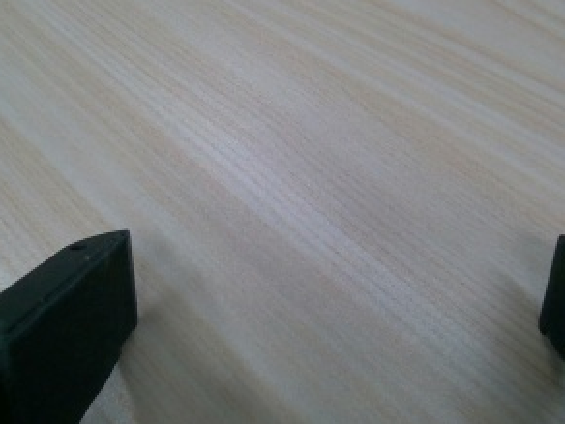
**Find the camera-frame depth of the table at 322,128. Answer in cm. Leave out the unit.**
12.2

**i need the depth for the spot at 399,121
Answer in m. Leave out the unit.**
0.123

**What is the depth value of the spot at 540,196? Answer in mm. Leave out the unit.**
110

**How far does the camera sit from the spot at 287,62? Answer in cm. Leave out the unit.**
13.4

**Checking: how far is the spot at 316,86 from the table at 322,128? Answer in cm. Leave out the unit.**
1.6

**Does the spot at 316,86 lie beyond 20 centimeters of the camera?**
no

